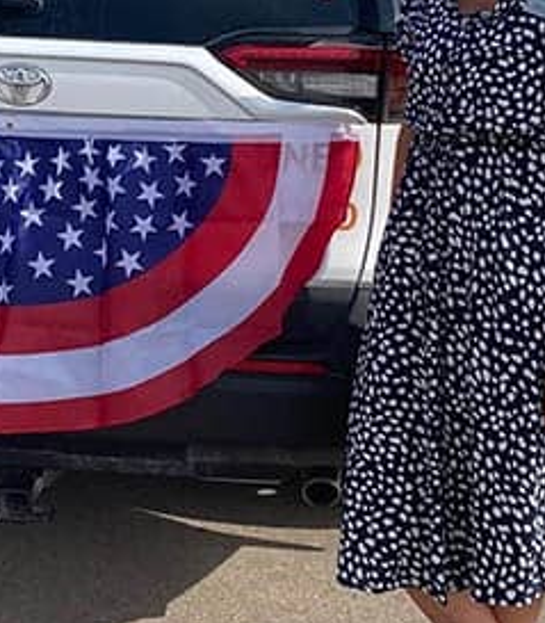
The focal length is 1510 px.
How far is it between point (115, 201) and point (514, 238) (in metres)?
0.84

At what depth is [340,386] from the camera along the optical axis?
3.22 m

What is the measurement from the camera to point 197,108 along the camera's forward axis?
309 cm

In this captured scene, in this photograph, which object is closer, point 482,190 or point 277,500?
point 482,190

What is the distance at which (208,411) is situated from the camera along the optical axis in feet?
10.5

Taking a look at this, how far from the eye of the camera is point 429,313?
2.86m

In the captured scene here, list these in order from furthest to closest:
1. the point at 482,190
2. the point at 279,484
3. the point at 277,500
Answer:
the point at 277,500
the point at 279,484
the point at 482,190

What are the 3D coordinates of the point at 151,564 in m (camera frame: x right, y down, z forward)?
(-0.31, 0.65, 3.88)

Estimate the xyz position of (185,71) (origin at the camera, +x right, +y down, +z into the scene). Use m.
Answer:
(-0.18, -0.49, 3.08)

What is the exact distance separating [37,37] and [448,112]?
35.9 inches

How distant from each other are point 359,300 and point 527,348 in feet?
1.88

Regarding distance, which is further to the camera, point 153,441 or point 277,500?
point 277,500

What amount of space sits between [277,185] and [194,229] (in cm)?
19

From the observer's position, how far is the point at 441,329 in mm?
2847

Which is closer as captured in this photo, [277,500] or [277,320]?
[277,320]

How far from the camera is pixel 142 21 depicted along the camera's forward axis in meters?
3.17

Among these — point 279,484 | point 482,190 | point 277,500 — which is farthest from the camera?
point 277,500

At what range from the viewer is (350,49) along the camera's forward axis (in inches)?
124

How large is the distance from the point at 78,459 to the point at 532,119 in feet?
4.06

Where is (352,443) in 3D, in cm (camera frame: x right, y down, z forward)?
(15, 26, 300)

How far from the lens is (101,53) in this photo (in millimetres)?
3068

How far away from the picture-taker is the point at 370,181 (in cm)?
325

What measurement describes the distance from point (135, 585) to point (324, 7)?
150cm
